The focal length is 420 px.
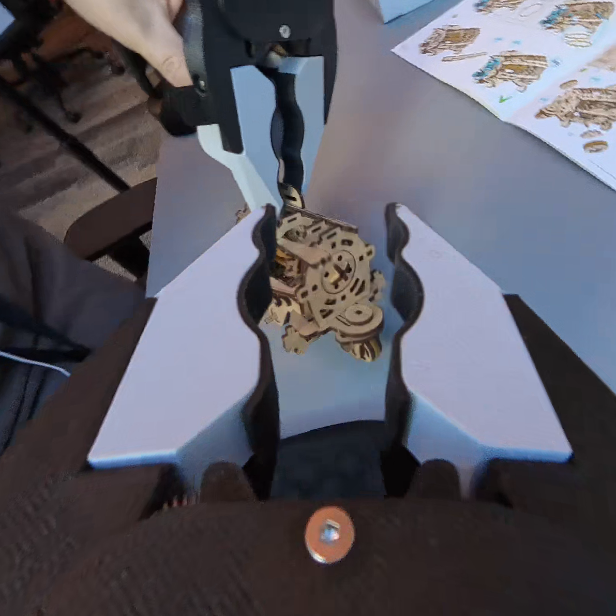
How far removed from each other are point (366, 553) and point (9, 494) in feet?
0.164

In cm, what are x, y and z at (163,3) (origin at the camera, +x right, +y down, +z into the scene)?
(-7.3, -15.6, 19.5)

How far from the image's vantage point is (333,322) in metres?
0.223

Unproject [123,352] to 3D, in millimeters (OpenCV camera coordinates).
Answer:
(-35, 7, 85)

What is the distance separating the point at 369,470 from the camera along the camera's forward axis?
21.5 centimetres

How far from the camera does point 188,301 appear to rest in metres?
0.095

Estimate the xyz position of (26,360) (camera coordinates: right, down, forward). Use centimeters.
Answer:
(-20.4, 3.3, 33.2)

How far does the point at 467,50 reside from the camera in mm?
320

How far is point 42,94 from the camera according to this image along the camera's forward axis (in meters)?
2.593

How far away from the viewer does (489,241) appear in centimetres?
25.2

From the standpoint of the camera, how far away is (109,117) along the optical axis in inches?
84.46

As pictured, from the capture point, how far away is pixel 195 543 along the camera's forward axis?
0.183 feet

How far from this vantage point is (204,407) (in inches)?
2.92
